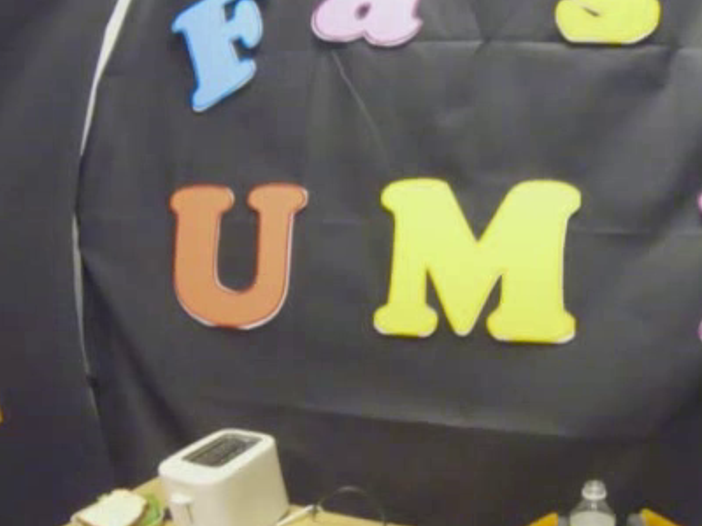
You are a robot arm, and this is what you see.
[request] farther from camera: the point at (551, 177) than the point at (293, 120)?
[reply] No.
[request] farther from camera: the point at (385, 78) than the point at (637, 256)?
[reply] Yes.
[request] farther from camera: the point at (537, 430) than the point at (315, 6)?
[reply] No.
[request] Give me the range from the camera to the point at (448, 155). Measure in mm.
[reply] Approx. 981 millimeters.
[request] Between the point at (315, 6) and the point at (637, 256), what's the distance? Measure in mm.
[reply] Approx. 857 millimeters.
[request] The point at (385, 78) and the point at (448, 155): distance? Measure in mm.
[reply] Approx. 215 millimeters.
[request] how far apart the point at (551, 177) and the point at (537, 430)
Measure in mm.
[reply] Approx. 496 millimeters.
